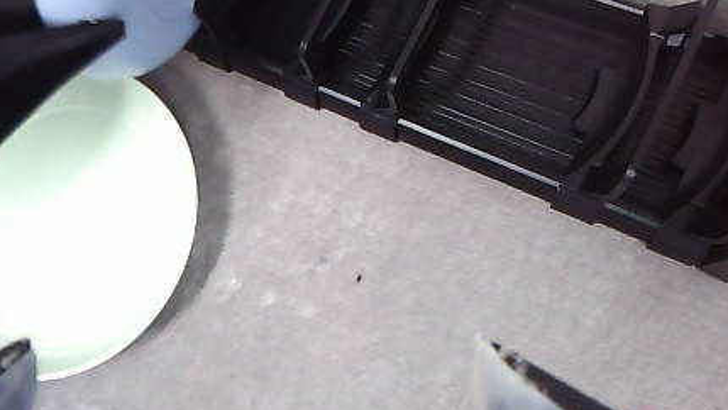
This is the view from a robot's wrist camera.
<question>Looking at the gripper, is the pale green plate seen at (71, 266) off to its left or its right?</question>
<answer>left</answer>
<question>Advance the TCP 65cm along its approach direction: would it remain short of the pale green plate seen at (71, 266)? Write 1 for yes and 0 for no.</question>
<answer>0</answer>
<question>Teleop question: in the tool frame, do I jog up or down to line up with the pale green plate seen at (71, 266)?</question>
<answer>down</answer>
